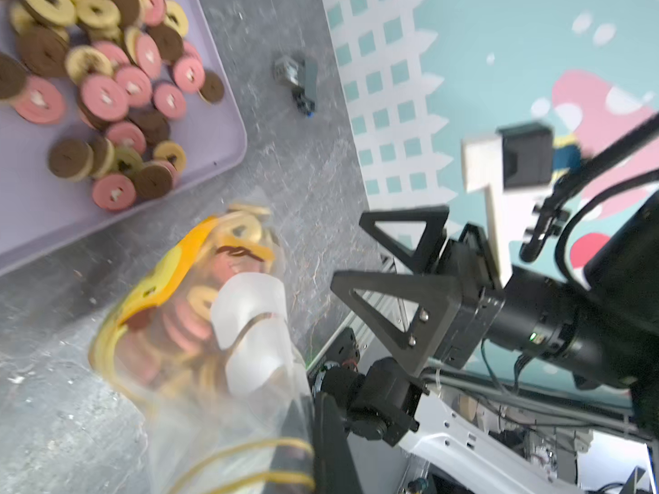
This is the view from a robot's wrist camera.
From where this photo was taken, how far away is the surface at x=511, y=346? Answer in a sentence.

The surface at x=511, y=346 appears at a camera distance of 23.1 cm.

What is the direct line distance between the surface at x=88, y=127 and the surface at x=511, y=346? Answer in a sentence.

Measured in 3D, the distance from the surface at x=88, y=127 to the surface at x=511, y=346 is 36.3 cm.

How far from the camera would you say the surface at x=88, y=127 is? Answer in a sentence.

The distance between the lens and the surface at x=88, y=127 is 23.2 cm.

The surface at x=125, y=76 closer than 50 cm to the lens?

yes

